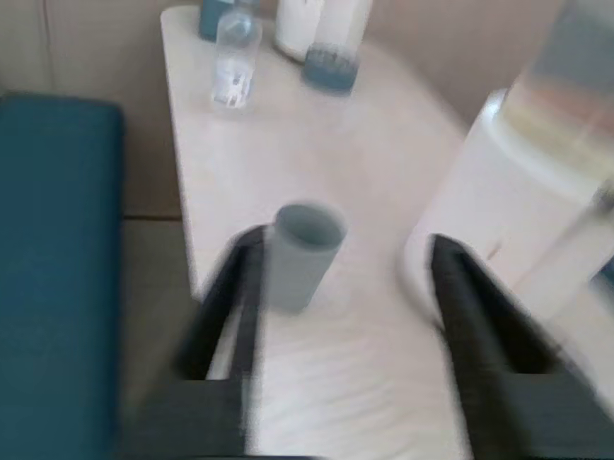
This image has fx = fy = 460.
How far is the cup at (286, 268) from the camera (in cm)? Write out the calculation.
True size ~ 12.5 cm
Opposite edges: (267, 303), (322, 206)
Size in pixels = sqrt((322 - 267)**2 + (303 - 206)**2) = 112 px
Depth = focal length * true size / size in pixels = 460 * 12.5 / 112 = 51.3 cm
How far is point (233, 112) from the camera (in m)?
0.814
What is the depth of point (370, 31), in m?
1.367
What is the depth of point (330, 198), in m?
0.716
